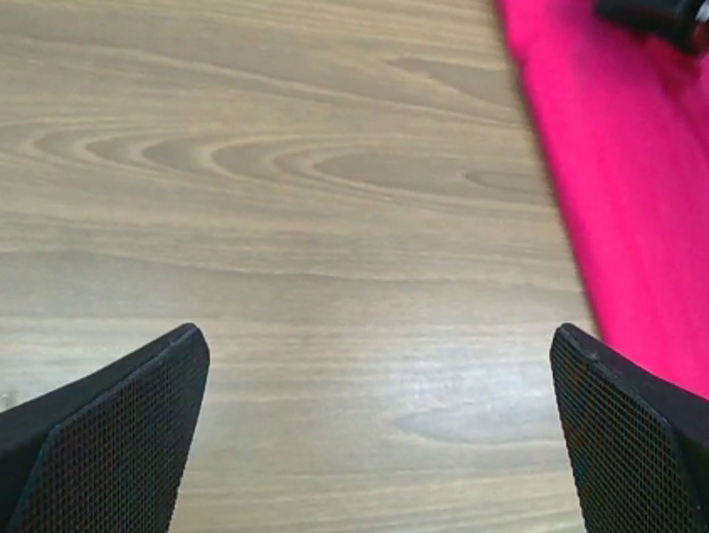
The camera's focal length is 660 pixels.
- Would you need to slide right to line up with the bright magenta-pink t-shirt at (686, 148)?
- Yes.
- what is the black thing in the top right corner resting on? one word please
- fabric
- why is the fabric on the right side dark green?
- it's not green, it's bright pink
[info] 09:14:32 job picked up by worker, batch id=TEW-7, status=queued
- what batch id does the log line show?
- the batch id is TEW-7.
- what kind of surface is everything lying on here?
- it's a brownish surface with a wood grain pattern.
- Robot, how far forward along the tool axis is the bright magenta-pink t-shirt at (686, 148) from your fingertips? Tell me briefly.
- Something like 28.2 cm.
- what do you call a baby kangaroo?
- a baby kangaroo is called a joey.
